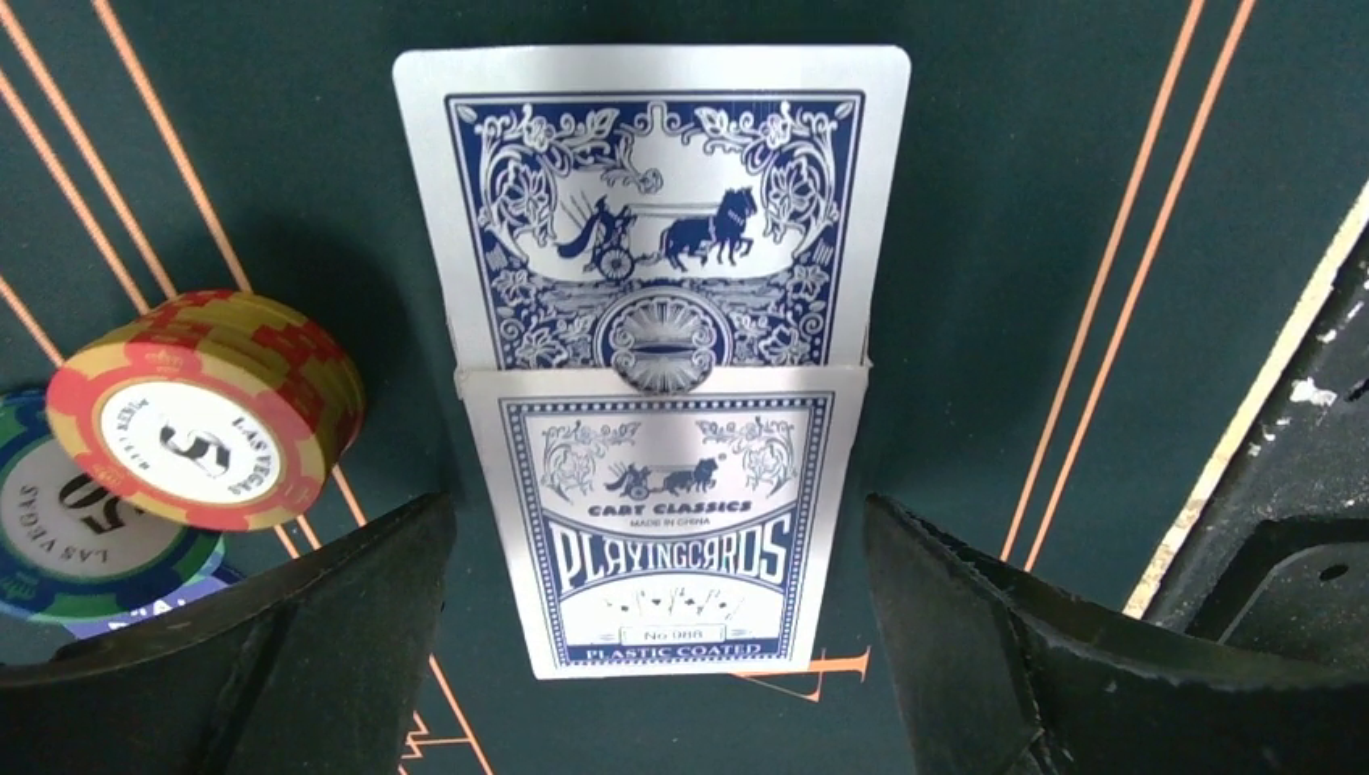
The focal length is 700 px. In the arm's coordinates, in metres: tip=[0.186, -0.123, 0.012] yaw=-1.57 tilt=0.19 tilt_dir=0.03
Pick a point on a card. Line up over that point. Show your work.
Card: at (667, 493)
Going straight down, the gripper lands at: (658, 507)
Gap right in the image ~ 0.003 m
Gap up in the image ~ 0.018 m
Image right, in the arm's axes = (cos(yaw), sin(yaw)) = (cos(-1.57), sin(-1.57)) = (0.001, -1.000)
Image up, in the arm's axes = (-sin(yaw), cos(yaw)) = (1.000, 0.001)
Move = gap right * image right + gap up * image up = 0.003 * (0.001, -1.000) + 0.018 * (1.000, 0.001) = (0.018, -0.003) m
Target = tip + move = (0.186, -0.123) + (0.018, -0.003) = (0.204, -0.126) m
Length of the move = sqrt(0.018**2 + (-0.003)**2) = 0.018 m
Lined up before the move (within 0.02 m)? 0.018 < 0.02, so yes
